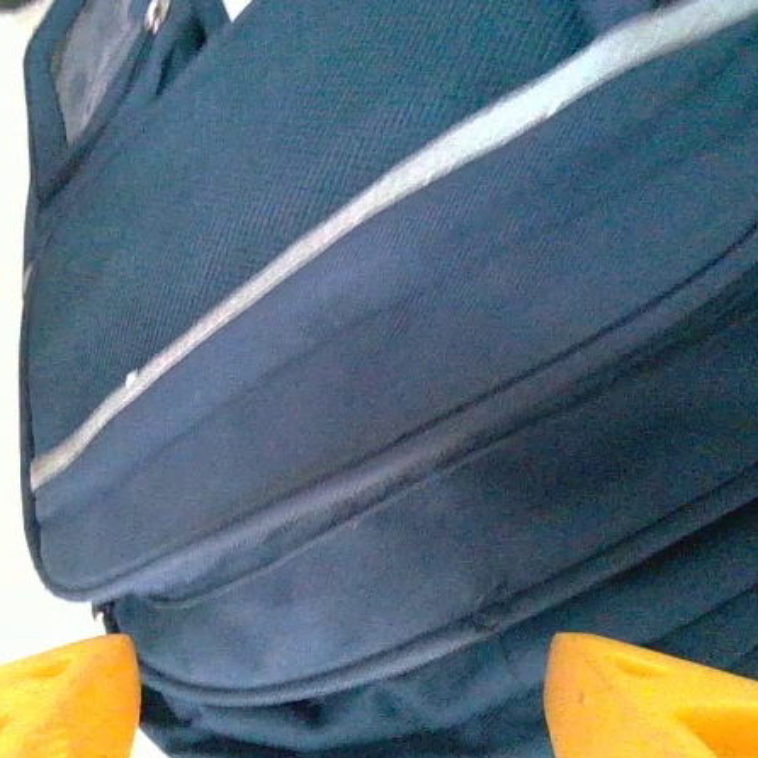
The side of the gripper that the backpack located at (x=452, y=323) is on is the right.
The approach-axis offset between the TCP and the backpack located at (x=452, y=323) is 6 cm.
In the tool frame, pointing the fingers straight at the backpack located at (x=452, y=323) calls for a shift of 2 cm to the right and 3 cm up.
